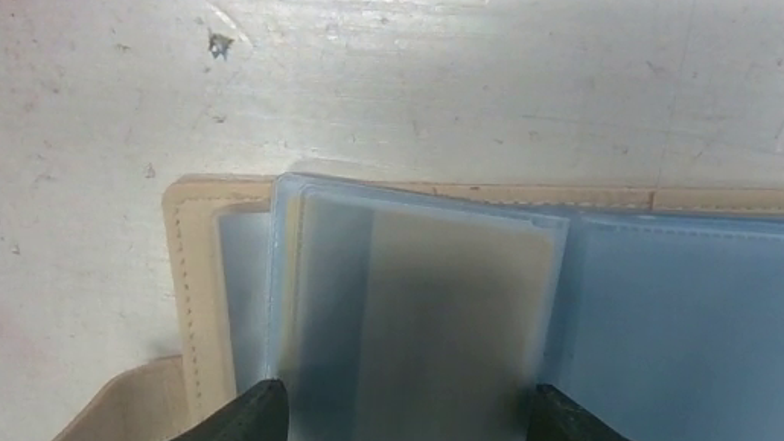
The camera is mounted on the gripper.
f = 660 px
Operator: Is the target, the tan folding card holder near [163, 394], left or right of where the fingers are?
Robot: From what I can see, left.
